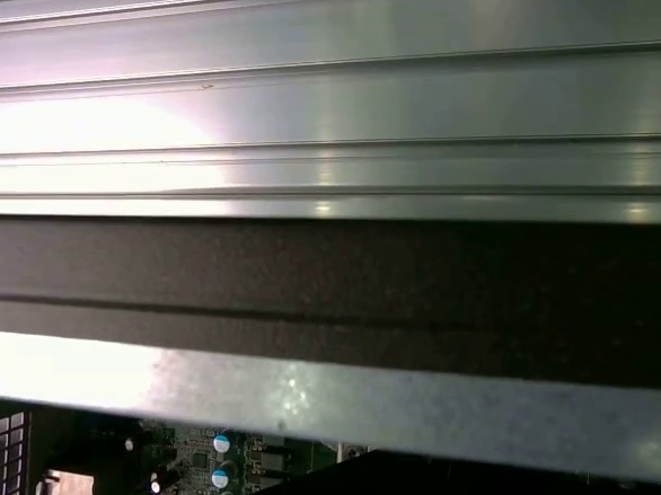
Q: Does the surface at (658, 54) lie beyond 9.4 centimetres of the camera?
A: Yes
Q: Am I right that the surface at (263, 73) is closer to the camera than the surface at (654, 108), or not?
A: No
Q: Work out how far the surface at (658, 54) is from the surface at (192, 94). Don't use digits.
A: Twenty-one centimetres
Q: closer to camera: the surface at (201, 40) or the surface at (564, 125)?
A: The surface at (564, 125)
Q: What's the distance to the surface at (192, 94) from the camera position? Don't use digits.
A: Twenty-three centimetres
